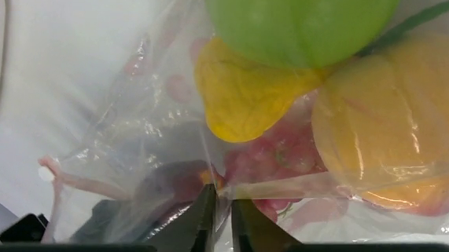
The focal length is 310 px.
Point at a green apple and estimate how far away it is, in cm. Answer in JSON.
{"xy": [285, 13], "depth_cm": 11.9}
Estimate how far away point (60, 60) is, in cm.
29.2
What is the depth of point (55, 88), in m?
0.32
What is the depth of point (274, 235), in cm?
8.8
